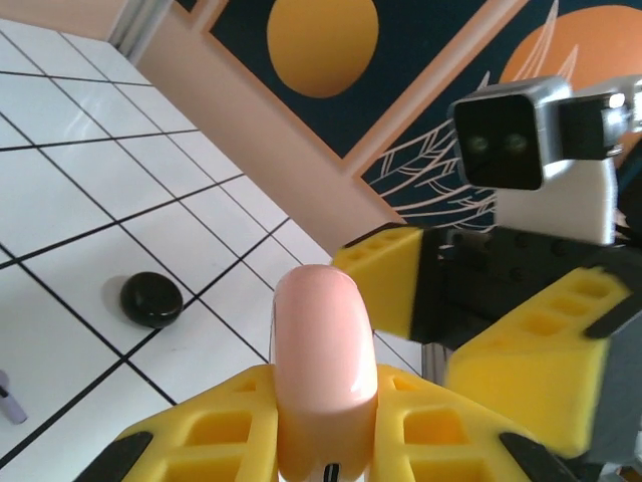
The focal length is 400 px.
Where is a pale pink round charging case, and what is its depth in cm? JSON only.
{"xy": [327, 362], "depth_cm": 7.1}
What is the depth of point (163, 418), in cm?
6.7
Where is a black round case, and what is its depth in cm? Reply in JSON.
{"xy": [151, 298], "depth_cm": 30.6}
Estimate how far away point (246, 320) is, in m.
0.394
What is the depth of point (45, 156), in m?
0.359
